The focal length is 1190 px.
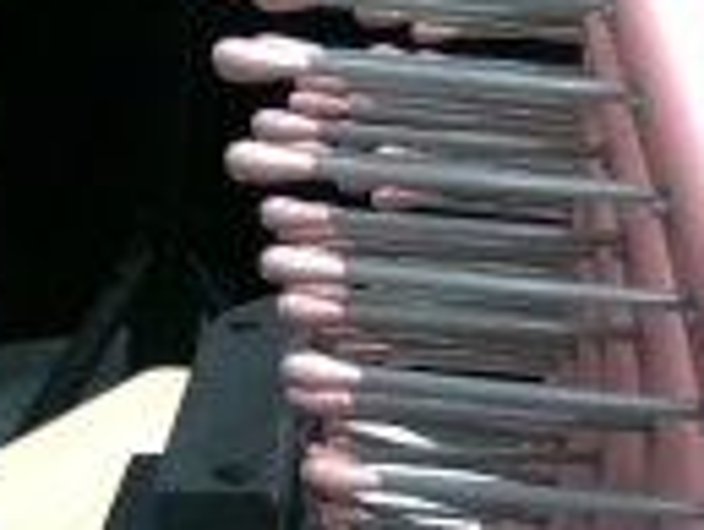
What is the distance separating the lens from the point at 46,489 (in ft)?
1.970

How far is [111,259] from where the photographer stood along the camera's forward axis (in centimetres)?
177.4

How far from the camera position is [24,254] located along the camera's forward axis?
1.751m

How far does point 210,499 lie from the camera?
0.254 ft

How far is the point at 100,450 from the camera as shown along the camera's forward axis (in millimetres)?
640

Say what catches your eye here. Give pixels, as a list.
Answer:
- bristles [450, 341]

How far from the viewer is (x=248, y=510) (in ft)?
0.253

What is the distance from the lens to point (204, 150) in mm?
1645
